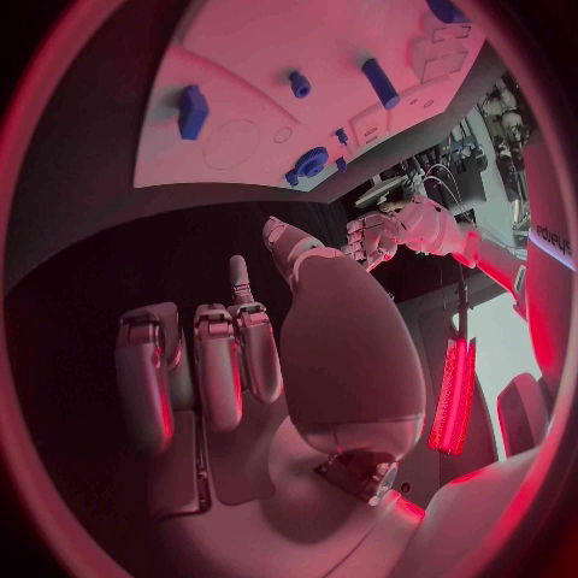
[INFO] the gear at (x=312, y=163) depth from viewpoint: 23.6 cm.
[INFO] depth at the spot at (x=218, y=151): 13.7 cm.
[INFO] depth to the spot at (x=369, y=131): 20.3 cm.
